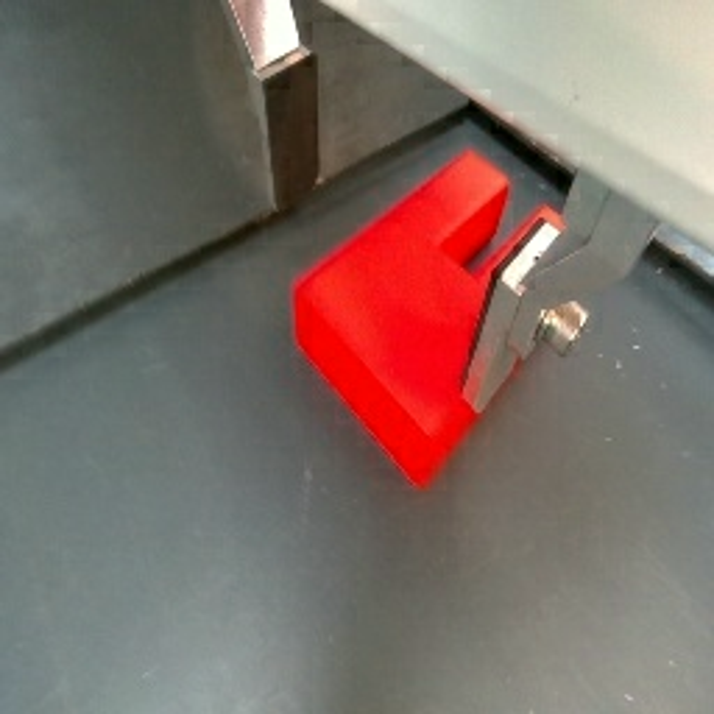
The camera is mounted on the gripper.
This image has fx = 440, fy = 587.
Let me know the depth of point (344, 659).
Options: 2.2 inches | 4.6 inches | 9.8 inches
4.6 inches
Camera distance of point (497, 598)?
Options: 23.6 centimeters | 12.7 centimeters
12.7 centimeters
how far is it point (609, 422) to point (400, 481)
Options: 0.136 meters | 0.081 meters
0.081 meters
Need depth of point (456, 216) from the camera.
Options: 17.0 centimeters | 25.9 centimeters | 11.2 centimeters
17.0 centimeters
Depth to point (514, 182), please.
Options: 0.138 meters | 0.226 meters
0.226 meters
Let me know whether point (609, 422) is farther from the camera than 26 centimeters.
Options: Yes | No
No
